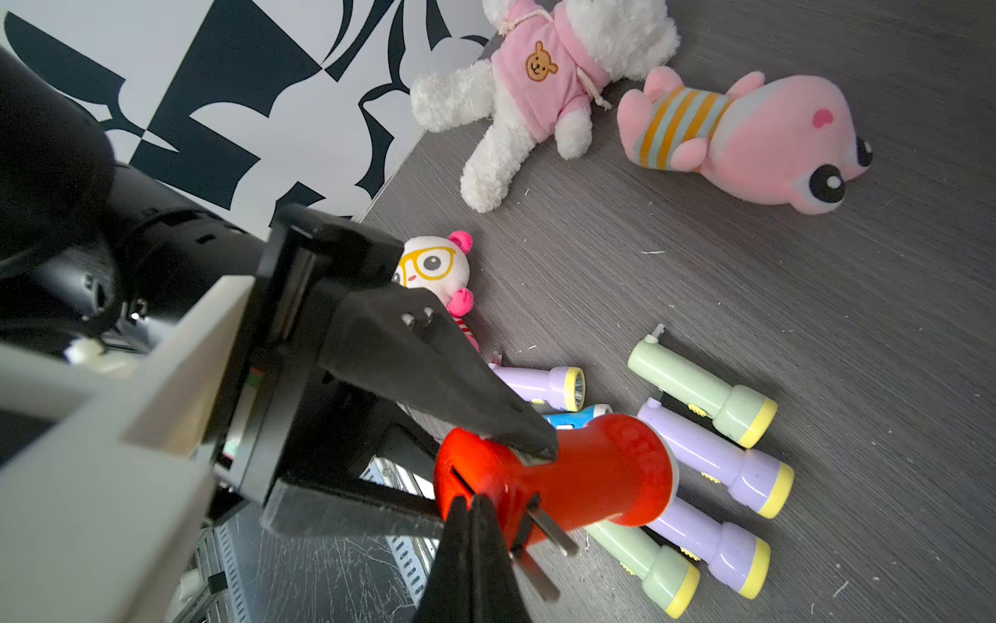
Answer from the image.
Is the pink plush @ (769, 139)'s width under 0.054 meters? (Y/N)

N

